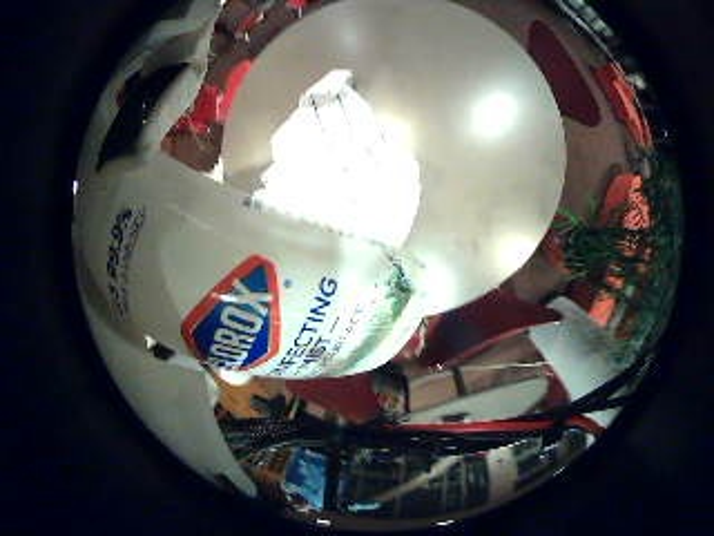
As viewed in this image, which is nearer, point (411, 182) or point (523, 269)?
point (411, 182)

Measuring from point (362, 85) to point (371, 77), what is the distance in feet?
0.096

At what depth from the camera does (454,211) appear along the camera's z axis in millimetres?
301

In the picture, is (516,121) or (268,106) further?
(268,106)

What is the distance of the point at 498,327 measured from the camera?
36.4cm

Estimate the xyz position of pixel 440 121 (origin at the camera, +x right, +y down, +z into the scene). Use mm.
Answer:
(118, -197, 278)

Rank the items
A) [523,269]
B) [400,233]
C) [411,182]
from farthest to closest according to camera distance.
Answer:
[523,269] > [400,233] > [411,182]

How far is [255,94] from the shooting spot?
0.306m

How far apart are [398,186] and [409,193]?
20 mm

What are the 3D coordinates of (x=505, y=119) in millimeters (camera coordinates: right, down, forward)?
(265, -220, 257)

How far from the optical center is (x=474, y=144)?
0.908ft

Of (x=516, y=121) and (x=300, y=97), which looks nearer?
(x=516, y=121)

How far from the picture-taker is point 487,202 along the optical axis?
29.1 centimetres

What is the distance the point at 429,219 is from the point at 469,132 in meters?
0.190

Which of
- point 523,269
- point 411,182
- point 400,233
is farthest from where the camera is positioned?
point 523,269

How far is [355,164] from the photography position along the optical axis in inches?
10.63

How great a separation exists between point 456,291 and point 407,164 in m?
0.275

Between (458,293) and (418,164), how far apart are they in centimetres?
27.9

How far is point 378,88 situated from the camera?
28.0cm

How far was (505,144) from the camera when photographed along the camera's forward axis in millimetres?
267

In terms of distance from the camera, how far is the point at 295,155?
288 millimetres

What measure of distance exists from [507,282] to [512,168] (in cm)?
133.6

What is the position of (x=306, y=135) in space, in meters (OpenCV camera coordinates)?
(-0.138, -0.171, 0.282)
